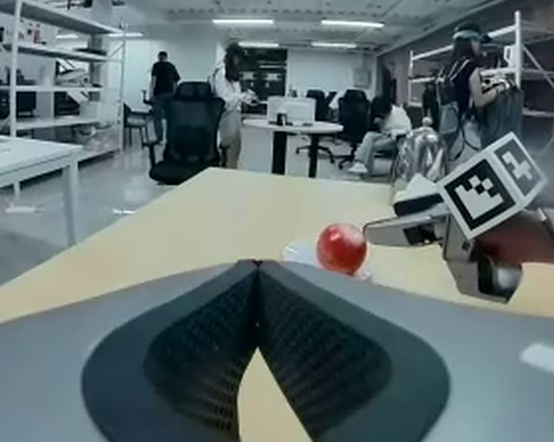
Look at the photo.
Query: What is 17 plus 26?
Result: 43
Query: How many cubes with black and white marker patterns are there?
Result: There is one cube with marker patterns.
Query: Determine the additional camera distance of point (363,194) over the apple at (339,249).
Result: 44 cm farther.
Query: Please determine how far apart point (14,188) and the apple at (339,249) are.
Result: ~312 cm
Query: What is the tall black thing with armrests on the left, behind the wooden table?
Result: It is an office chair.
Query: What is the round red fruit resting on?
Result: A white plate
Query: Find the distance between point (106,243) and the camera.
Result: The camera is 50 cm from point (106,243).
